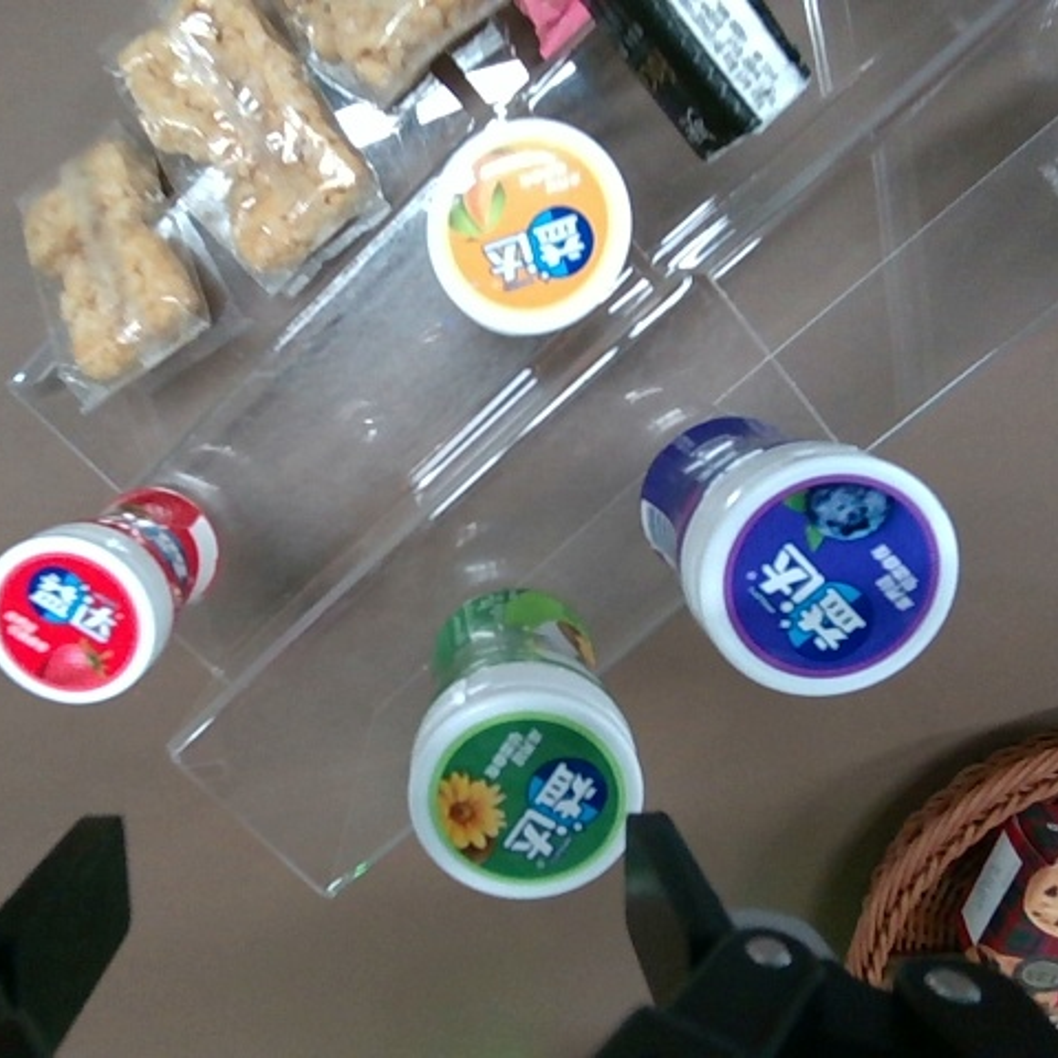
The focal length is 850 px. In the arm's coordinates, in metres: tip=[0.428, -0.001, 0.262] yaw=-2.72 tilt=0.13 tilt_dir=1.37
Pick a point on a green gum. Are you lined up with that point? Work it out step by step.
Green gum: at (523, 770)
Spot straight below the gripper: (459, 513)
Offset right in the image ≈ 0.026 m
Offset up in the image ≈ -0.012 m
Image right, in the arm's axes = (cos(yaw), sin(yaw)) = (cos(-2.72), sin(-2.72)) = (-0.912, -0.409)
Image up, in the arm's axes = (-sin(yaw), cos(yaw)) = (0.409, -0.912)
Move = offset right * image right + offset up * image up = 0.026 * (-0.912, -0.409) + (-0.012) * (0.409, -0.912) = (-0.029, 0.000) m
Goal = tip + move = (0.428, -0.001) + (-0.029, 0.000) = (0.399, -0.001) m
Distance to move = sqrt((-0.029)^2 + 0.000^2) = 0.029 m
Lined up (within 0.02 m)? 0.029 >= 0.02, so no
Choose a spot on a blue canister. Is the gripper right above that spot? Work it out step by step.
Blue canister: at (814, 567)
Spot straight below the gripper: (459, 513)
Offset right in the image ≈ 0.088 m
Offset up in the image ≈ 0.037 m (measured parallel to the ground, though from here the point appears below the landing spot)
Image right, in the arm's axes = (cos(yaw), sin(yaw)) = (cos(-2.72), sin(-2.72)) = (-0.912, -0.409)
Image up, in the arm's axes = (-sin(yaw), cos(yaw)) = (0.409, -0.912)
Move = offset right * image right + offset up * image up = 0.088 * (-0.912, -0.409) + 0.037 * (0.409, -0.912) = (-0.065, -0.070) m
Goal = tip + move = (0.428, -0.001) + (-0.065, -0.070) = (0.363, -0.071) m
Distance to move = sqrt((-0.065)^2 + (-0.070)^2) = 0.096 m
Lined up (within 0.02 m)? 0.096 >= 0.02, so no
